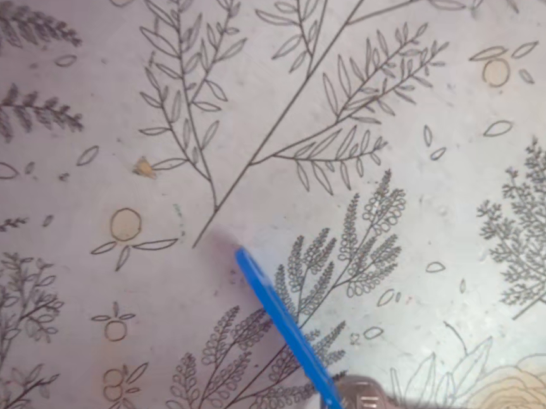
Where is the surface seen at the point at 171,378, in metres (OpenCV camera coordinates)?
(-0.027, 0.046, 0.124)

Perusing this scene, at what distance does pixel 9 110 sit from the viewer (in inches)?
4.78

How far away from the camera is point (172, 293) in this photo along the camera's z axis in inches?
4.79

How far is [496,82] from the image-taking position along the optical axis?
10.9 cm

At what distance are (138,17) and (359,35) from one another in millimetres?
57

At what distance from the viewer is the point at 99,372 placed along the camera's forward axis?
12.5 centimetres

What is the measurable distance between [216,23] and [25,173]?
6.2 centimetres

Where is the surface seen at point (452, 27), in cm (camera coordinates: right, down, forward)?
(4.9, -4.4, 10.9)

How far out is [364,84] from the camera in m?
0.113

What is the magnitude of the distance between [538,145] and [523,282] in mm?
37

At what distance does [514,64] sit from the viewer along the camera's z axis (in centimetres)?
10.9

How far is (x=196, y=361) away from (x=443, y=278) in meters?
0.073

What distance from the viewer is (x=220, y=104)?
0.382 feet

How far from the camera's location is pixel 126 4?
117 millimetres

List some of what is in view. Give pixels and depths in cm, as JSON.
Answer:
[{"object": "bright blue oblong plastic tag", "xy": [285, 332], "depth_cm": 11.5}]
